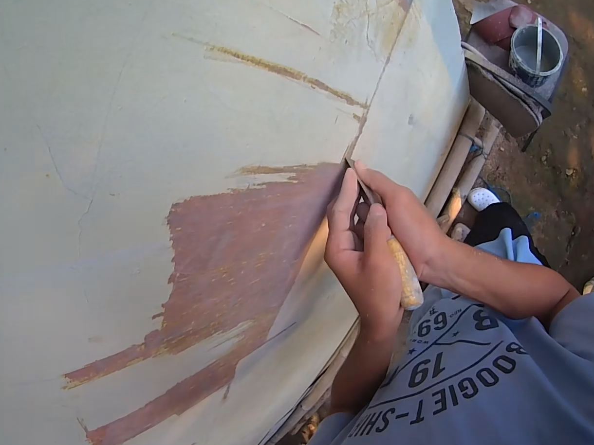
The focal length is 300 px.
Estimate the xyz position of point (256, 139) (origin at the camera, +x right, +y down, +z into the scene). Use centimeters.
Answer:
(-2.6, -5.3, 18.5)

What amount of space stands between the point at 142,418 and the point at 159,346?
5.38 inches

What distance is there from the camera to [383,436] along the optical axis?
223mm

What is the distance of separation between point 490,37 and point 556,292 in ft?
3.438

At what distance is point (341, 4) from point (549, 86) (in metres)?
1.118

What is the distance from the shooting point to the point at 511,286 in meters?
0.266

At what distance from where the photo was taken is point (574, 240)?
1.081 m

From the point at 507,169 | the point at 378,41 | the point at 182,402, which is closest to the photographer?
the point at 378,41

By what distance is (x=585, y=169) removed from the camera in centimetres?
98.8

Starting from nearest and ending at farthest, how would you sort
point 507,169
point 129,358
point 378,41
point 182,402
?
1. point 129,358
2. point 378,41
3. point 182,402
4. point 507,169

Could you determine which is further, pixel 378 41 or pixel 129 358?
pixel 378 41

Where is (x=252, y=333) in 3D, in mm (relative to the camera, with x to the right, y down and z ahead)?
(-58, 143, 366)

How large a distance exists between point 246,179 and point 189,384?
263mm

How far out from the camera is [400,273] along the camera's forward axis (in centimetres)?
27.0

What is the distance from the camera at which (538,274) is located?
27.0cm

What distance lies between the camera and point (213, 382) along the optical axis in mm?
354

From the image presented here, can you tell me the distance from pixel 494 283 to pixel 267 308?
268 millimetres

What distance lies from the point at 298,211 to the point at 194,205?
126mm

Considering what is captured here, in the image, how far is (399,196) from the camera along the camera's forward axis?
275 millimetres

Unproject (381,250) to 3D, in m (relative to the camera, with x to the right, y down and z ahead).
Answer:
(0.074, 0.026, 0.259)

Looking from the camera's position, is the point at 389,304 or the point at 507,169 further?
the point at 507,169

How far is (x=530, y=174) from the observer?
1191 mm

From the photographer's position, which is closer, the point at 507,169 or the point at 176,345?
the point at 176,345
